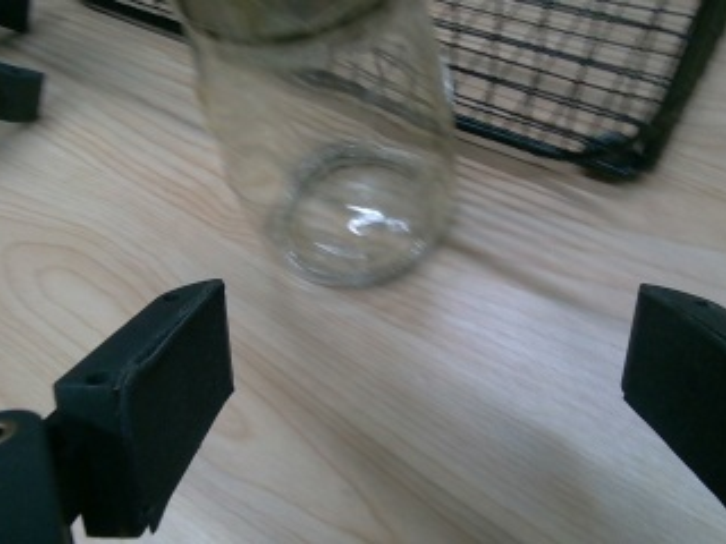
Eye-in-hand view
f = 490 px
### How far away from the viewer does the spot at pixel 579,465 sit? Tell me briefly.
From where the picture was taken, the spot at pixel 579,465 is about 118 mm away.

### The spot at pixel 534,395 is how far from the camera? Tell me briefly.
From the viewpoint of this photo, the spot at pixel 534,395 is 128 mm away.

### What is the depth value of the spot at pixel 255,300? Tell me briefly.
From the lens, the spot at pixel 255,300 is about 158 mm away.

